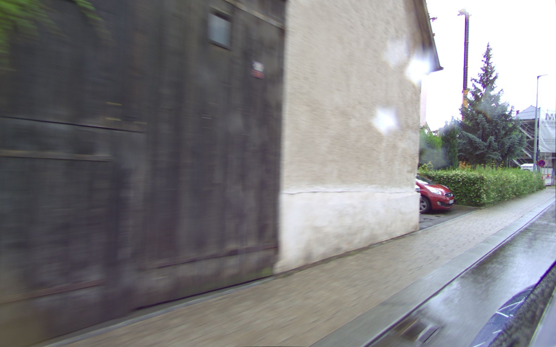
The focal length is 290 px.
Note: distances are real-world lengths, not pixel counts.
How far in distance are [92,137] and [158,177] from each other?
0.70 metres

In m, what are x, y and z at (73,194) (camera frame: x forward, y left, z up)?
(2.49, 1.74, -0.20)

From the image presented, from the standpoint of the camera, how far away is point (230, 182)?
356 cm

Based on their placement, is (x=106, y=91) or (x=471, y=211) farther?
(x=471, y=211)

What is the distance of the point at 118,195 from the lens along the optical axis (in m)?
2.73

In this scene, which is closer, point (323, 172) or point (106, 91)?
point (106, 91)

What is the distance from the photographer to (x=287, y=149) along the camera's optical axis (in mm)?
4133

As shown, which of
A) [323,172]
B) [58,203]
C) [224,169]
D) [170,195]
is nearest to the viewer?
[58,203]

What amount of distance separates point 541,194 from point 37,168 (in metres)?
24.4

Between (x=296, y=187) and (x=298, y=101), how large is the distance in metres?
1.23

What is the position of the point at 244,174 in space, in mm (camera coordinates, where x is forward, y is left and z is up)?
(3659, 374, -52)

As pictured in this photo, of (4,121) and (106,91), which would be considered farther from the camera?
(106,91)

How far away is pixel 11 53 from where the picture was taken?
7.37 feet

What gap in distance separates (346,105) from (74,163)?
13.2ft

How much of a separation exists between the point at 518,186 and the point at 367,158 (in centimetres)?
1446

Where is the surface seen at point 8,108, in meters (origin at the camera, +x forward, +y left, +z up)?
(2.23, 2.06, 0.47)

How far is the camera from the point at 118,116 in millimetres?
2694

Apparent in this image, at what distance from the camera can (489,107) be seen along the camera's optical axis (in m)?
23.2

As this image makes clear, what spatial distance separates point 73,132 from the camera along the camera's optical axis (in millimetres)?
2503

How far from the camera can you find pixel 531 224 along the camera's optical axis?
8.07 meters

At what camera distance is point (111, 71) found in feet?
8.73

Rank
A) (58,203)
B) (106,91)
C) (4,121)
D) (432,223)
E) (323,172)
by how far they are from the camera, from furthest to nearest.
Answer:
(432,223)
(323,172)
(106,91)
(58,203)
(4,121)

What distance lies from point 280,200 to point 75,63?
272cm
